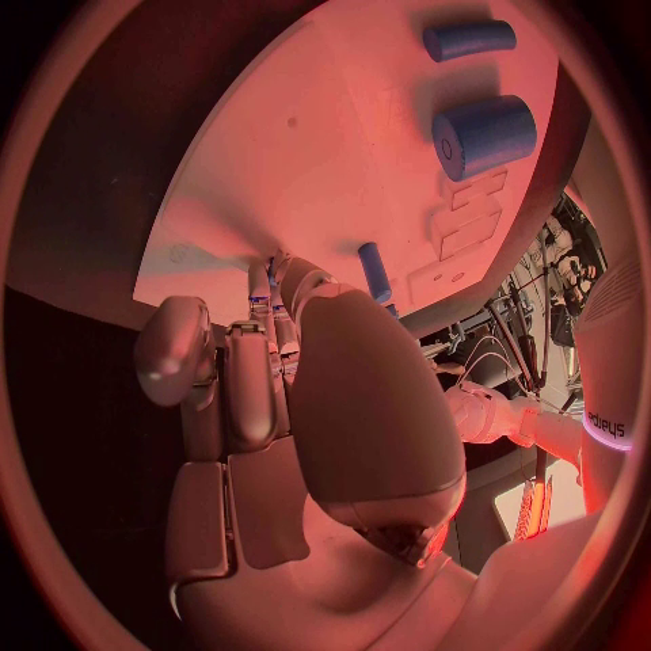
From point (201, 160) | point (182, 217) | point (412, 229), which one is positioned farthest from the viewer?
point (412, 229)

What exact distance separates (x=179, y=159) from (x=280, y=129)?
0.05 meters

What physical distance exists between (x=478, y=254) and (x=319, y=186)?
0.24 metres

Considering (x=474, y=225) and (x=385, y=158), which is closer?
(x=385, y=158)

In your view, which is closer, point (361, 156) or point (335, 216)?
point (361, 156)

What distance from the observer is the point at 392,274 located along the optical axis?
8.09 inches

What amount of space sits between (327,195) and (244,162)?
0.05 meters

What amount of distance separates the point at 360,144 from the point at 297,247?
3.04 inches

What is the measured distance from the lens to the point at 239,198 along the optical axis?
9.3 centimetres

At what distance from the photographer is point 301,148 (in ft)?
0.26

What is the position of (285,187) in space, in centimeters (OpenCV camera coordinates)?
(-2.1, -6.5, 9.6)

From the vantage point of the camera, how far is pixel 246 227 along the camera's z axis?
0.11 metres

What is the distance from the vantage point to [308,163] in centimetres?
8.6

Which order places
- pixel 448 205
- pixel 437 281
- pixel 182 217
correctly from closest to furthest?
pixel 182 217
pixel 448 205
pixel 437 281

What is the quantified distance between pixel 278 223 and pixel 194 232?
59 mm

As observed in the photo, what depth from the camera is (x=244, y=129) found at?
6.3 cm

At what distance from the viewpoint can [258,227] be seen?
114 mm

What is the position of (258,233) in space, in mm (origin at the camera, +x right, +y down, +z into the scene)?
(-44, -51, 119)

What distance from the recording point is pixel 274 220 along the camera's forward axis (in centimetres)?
11.3

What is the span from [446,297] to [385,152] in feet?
1.10

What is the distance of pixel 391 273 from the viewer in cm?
20.3

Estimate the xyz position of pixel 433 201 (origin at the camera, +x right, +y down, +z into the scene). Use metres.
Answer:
(0.092, -0.080, 0.120)

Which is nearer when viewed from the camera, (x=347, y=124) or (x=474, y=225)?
(x=347, y=124)
